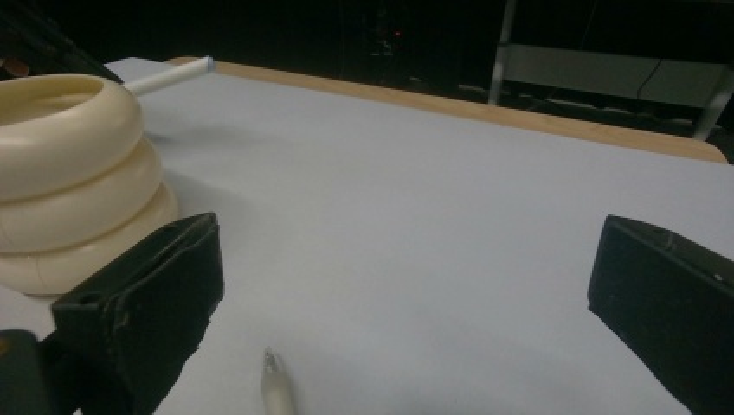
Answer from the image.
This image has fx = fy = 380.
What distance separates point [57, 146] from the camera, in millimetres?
Close to 171 millimetres.
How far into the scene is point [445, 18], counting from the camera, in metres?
Point [445, 18] sits about 1.658 metres away.
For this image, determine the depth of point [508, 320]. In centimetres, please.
Looks like 19.5 centimetres.
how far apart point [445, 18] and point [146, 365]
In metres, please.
Around 1.856 metres, point to point.
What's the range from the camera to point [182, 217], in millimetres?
It's 269 millimetres away.
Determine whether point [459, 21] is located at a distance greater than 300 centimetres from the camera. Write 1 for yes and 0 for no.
0
